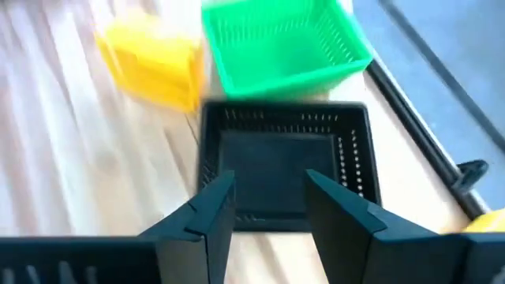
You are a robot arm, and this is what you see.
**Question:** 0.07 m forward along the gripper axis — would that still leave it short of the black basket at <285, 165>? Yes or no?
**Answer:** yes

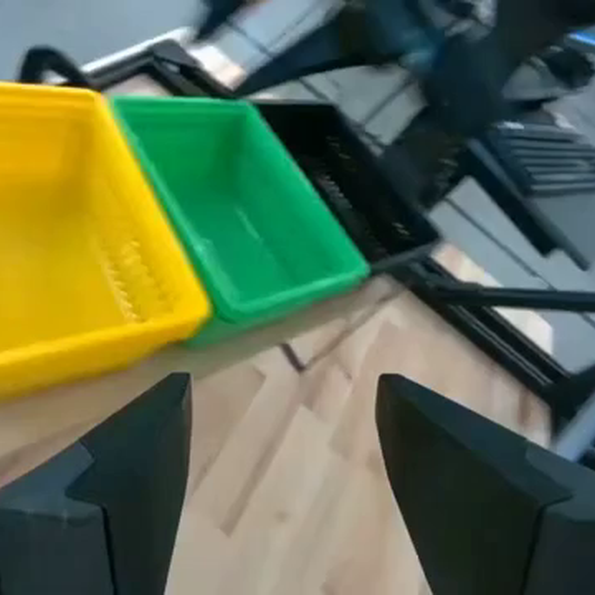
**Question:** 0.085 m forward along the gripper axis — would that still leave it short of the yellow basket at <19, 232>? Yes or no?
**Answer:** yes

